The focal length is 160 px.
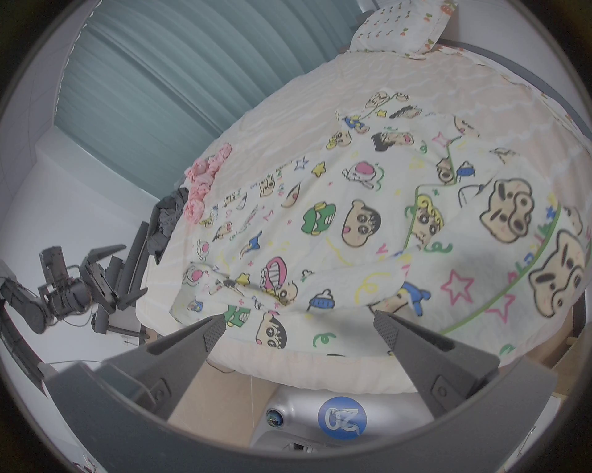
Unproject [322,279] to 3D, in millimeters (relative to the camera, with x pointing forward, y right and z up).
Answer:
(162, 28, -44)

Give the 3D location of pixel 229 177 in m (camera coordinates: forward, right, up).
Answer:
(0.452, -0.203, 0.183)

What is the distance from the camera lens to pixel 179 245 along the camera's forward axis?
48.4 cm

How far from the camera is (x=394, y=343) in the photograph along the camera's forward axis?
0.221ft

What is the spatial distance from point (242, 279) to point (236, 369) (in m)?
0.141

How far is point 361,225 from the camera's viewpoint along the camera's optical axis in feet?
0.514

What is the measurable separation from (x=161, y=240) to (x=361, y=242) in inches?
32.34

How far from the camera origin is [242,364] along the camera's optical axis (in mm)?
179

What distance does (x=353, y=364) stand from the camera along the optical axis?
0.114m

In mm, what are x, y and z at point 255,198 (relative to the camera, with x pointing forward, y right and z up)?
(299, -79, 74)

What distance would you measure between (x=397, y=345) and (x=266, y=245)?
189 millimetres

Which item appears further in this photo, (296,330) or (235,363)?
(235,363)

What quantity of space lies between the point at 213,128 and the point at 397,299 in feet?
6.164

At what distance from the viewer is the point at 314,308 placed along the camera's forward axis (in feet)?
0.497

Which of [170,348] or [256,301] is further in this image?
[256,301]

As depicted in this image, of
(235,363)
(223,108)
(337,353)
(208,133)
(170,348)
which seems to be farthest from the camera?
(208,133)

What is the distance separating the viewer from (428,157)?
0.451 ft

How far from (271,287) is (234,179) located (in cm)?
34.4

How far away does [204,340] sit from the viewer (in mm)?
65

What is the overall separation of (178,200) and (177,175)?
1.516 m

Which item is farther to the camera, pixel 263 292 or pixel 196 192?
pixel 196 192

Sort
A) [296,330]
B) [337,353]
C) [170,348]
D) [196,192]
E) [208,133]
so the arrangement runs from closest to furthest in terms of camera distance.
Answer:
[170,348], [337,353], [296,330], [196,192], [208,133]

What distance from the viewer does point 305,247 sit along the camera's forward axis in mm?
189
